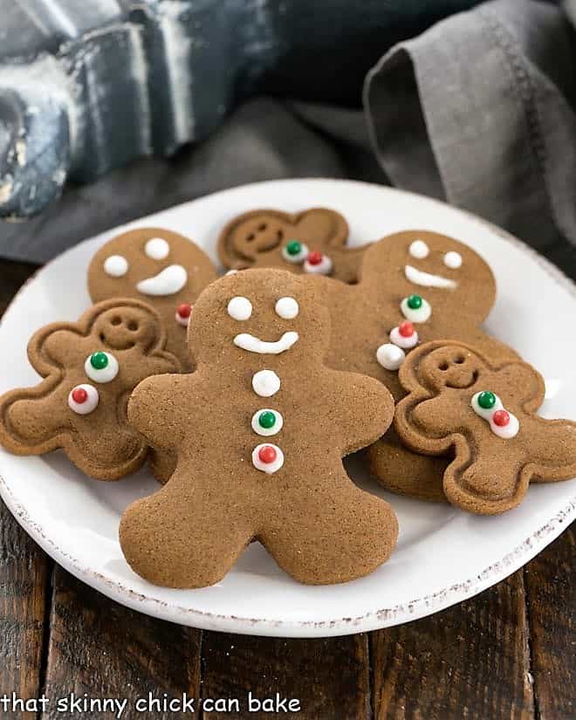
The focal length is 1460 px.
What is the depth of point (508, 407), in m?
0.52
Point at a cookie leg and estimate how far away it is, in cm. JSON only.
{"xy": [330, 534], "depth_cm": 48.5}
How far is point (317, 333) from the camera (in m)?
0.52
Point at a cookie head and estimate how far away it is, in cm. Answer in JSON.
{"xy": [258, 318], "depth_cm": 51.8}
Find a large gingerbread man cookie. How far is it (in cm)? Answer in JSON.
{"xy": [258, 445], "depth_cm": 49.6}
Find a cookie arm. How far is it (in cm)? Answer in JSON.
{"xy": [359, 409], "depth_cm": 50.3}
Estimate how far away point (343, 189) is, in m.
0.63
